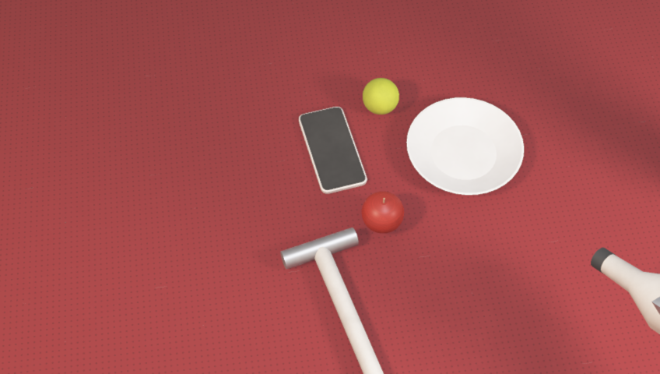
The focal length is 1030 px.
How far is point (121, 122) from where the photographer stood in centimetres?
160.4

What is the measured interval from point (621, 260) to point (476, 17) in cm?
55.8

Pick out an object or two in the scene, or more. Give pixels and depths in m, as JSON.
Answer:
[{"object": "ball", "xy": [380, 96], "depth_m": 1.570}, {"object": "plate", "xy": [465, 146], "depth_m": 1.579}]

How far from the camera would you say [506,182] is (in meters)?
1.521

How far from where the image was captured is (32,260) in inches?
58.15

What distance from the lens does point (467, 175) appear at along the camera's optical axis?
1551mm

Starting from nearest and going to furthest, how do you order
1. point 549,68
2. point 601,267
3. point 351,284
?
point 601,267 < point 351,284 < point 549,68

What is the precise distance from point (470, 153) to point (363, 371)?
15.54 inches

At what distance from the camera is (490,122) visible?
5.225 ft

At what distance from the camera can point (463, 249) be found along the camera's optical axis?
148.9 cm

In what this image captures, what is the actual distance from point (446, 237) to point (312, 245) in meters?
0.199

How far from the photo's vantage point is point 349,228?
1.483m

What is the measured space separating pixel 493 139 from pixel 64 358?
0.710m

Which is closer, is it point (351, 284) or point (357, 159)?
point (351, 284)

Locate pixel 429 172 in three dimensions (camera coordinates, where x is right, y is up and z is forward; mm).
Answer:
(149, 22, 1540)

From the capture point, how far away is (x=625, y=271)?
4.320 ft

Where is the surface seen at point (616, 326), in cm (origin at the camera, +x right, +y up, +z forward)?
(39.8, -19.4, 142.7)

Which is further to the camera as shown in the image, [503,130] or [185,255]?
[503,130]
